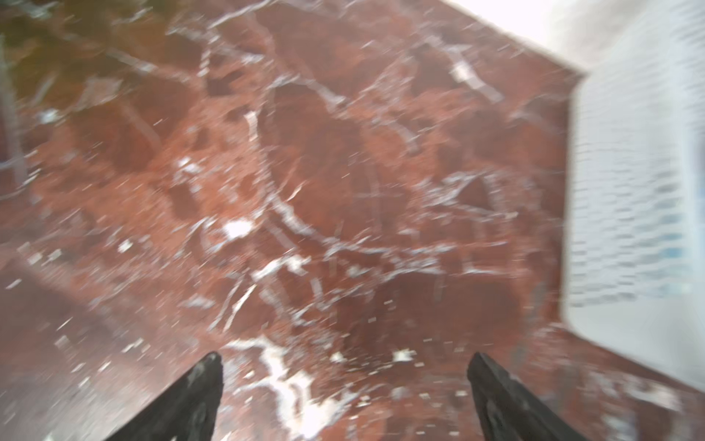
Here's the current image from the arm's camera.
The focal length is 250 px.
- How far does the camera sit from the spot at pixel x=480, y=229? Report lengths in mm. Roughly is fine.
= 232
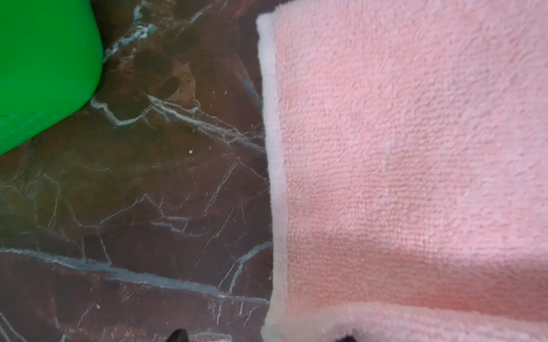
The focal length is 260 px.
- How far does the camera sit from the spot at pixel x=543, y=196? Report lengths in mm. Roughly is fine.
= 101
